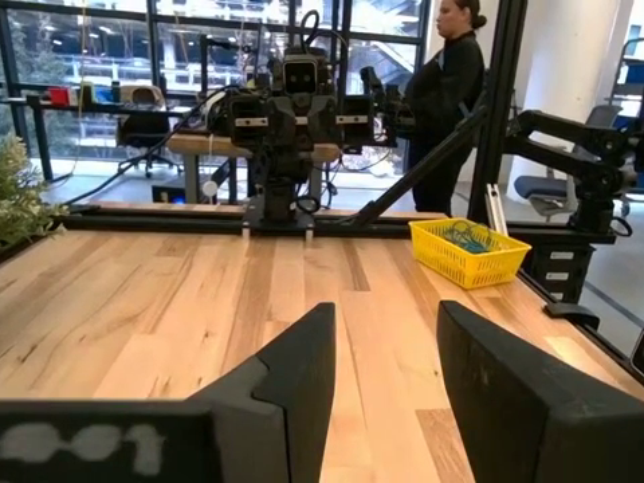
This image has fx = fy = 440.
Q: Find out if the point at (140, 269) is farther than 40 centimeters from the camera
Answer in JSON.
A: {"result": true}
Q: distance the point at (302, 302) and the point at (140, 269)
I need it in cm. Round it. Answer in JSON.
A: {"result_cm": 24}
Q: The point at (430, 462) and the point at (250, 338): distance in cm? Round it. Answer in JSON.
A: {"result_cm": 22}
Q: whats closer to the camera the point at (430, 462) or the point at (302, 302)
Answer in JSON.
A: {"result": "point at (430, 462)"}
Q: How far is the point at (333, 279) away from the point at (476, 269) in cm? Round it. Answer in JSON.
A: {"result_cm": 19}
